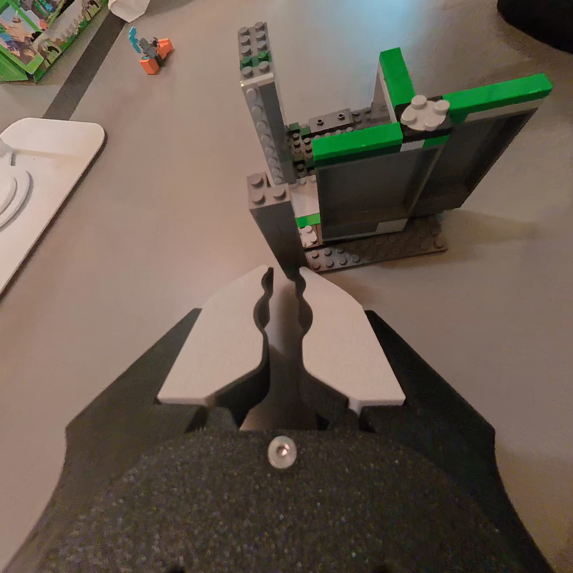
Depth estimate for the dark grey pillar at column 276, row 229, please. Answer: Around 100 millimetres
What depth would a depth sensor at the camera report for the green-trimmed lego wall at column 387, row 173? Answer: Around 103 millimetres
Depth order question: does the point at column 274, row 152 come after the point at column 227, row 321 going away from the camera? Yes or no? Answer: Yes
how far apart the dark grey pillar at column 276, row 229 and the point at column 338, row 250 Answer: Around 63 millimetres
